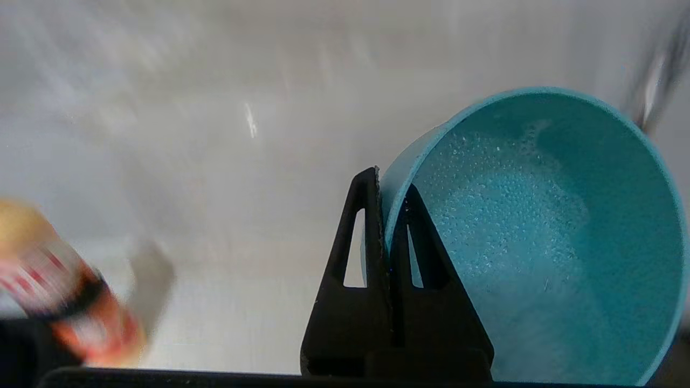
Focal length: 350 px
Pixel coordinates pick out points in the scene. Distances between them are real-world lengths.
**Question:** Find the distance between the spot at <633, 160> and the spot at <537, 326>.
**Answer:** 3 in

**Question:** Could you check if the spot at <633, 160> is closer to the camera than 4 in?
**Answer:** nope

**Question:** What is the distance between the camera and the spot at <537, 326>?
**Answer:** 6 in

**Question:** Where along the depth axis is the spot at <535, 314>, counting from the camera?
**Answer:** 7 in

**Question:** Let me know the depth of the spot at <625, 164>.
**Answer:** 6 in

**Question:** What depth does the camera see the spot at <639, 317> at?
**Answer:** 6 in

**Question:** Camera distance of the spot at <598, 157>?
**Answer:** 6 in

